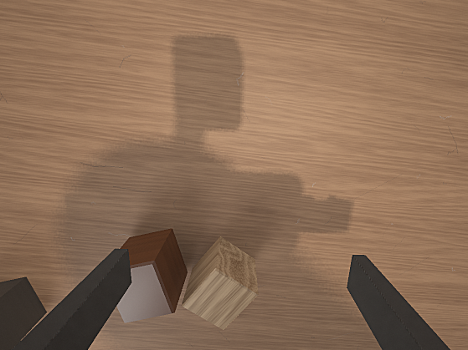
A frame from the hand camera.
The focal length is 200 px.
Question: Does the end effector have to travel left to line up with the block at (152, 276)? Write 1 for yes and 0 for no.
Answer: 1

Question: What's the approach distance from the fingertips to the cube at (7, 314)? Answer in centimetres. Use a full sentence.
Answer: Measured along the approach axis, the fingertips are short of the cube at (7, 314) by 3.4 centimetres.

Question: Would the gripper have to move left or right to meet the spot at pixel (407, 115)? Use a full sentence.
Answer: To center on the spot at pixel (407, 115), the arm must translate right.

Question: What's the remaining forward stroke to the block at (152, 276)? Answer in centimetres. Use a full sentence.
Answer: The approach depth from the fingertips to the block at (152, 276) is about 2.2 centimetres.

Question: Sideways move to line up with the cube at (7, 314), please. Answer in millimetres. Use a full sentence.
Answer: Compared with the fingertips, the cube at (7, 314) sits off to the side by 155 millimetres left.

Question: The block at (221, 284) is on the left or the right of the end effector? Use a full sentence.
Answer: In the photo, the block at (221, 284) is found to the left of the gripper.

